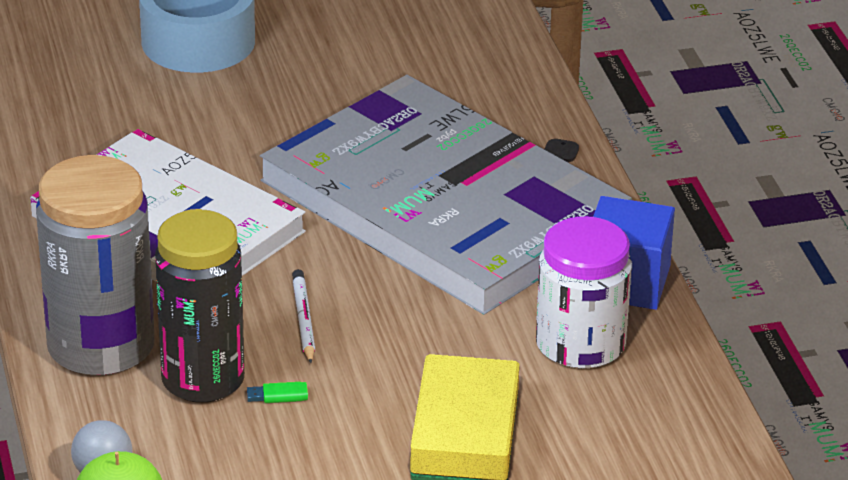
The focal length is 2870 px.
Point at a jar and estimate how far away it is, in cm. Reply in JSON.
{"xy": [95, 265], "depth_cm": 204.7}
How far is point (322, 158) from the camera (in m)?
2.300
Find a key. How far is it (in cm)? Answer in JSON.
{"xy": [562, 149], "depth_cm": 235.3}
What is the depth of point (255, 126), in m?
2.379
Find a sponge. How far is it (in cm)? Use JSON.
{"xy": [464, 419], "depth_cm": 203.0}
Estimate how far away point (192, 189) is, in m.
2.272
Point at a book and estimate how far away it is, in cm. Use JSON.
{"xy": [435, 189], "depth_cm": 226.8}
